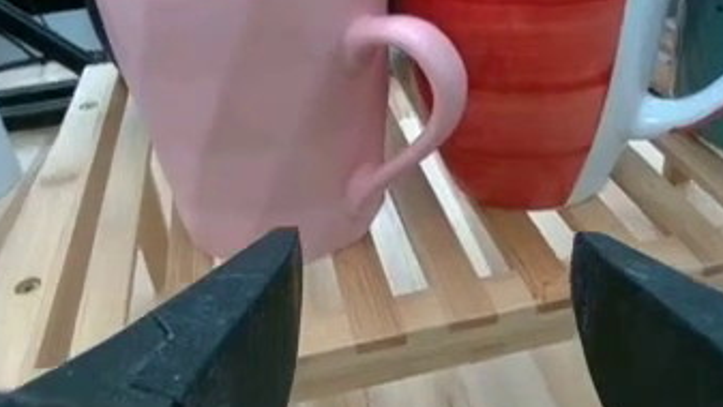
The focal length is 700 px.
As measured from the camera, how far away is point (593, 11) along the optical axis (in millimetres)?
186

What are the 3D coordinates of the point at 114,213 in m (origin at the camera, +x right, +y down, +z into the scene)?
(-0.100, 0.003, 0.285)

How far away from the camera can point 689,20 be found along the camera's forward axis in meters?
0.25

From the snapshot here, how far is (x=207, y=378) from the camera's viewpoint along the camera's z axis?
6.6 centimetres

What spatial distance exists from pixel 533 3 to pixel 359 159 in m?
0.07

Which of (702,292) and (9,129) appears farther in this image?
(9,129)

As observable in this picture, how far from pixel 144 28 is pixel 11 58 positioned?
34.81 inches

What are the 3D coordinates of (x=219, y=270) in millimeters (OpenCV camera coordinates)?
(-18, 8, 89)

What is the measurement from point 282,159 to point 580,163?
0.10 meters

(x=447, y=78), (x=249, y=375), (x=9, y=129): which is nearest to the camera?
(x=249, y=375)

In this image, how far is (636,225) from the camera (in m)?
0.24

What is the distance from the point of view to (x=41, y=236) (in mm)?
277

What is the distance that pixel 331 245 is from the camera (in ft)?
0.81

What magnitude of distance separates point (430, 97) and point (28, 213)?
183 mm

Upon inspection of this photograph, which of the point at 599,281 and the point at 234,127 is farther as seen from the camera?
the point at 234,127

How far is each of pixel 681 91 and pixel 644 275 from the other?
0.694 ft

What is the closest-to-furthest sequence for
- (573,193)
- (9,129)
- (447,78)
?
(447,78), (573,193), (9,129)

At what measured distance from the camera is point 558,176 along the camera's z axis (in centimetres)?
23.1

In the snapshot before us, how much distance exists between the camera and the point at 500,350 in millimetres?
224

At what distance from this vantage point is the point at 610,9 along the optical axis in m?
0.19

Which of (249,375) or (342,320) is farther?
(342,320)

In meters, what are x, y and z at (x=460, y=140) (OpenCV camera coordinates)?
(0.033, -0.021, 0.227)

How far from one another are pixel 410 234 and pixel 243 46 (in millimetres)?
102
